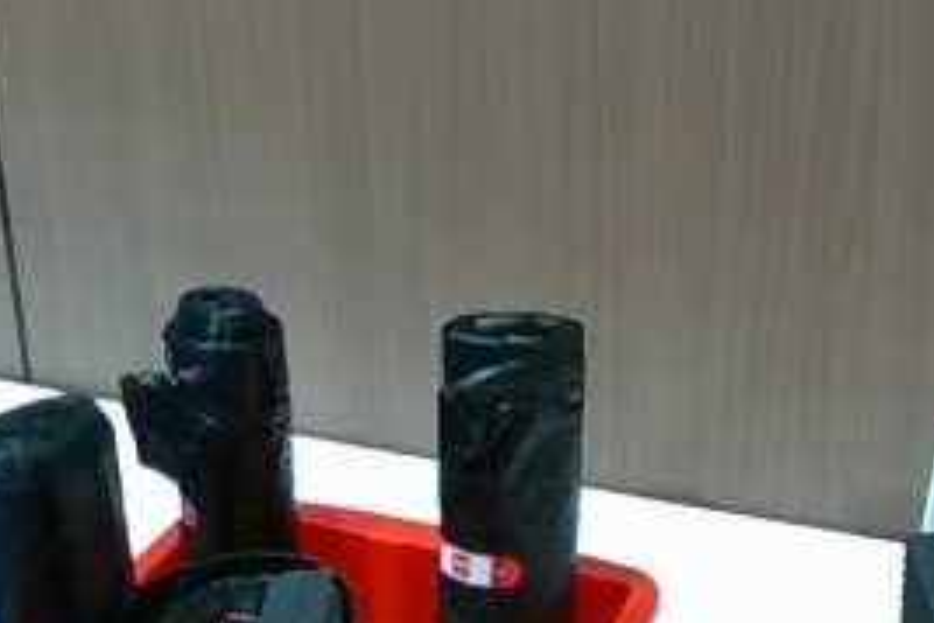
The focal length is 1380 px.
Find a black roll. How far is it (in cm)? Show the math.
Pixel: (508, 407)
Edges: (446, 563), (571, 563)
Size in pixels = 571 − 446 = 125 px
Real size ≈ 4.0 cm
Depth = focal length × real size ÷ size in pixels = 1380 × 4.0 ÷ 125 = 44.2 cm
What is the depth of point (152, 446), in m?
0.45
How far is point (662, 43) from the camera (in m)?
0.58
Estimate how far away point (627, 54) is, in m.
0.59
